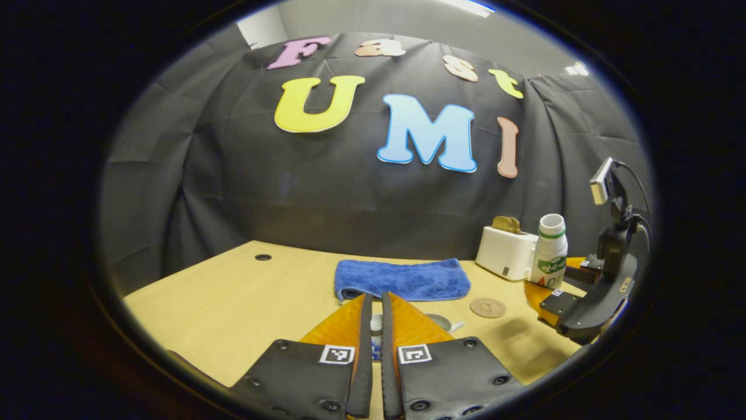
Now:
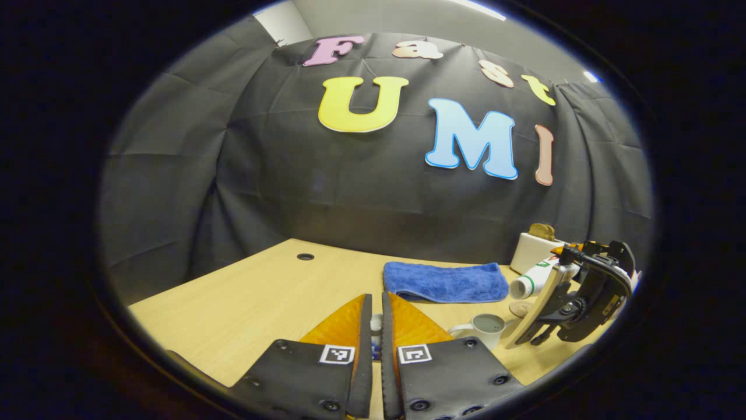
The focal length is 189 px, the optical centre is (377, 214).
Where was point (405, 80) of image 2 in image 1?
[362, 78]
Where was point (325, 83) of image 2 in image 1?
[284, 85]
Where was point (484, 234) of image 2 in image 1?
[443, 229]
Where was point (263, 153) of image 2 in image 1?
[224, 156]
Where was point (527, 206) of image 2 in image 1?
[490, 199]
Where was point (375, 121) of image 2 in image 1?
[327, 120]
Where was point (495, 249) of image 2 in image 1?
[456, 244]
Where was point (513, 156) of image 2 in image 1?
[472, 148]
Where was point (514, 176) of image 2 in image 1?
[473, 169]
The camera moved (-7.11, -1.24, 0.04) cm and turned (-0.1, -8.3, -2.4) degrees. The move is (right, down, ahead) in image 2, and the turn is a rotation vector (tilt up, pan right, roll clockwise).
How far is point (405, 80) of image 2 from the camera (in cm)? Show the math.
Match in image 1: (362, 78)
Lens distortion: too large to triangulate
Depth ≈ 62.0 cm
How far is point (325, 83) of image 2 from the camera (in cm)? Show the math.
Match in image 1: (284, 85)
Lens distortion: too large to triangulate
Depth ≈ 62.0 cm
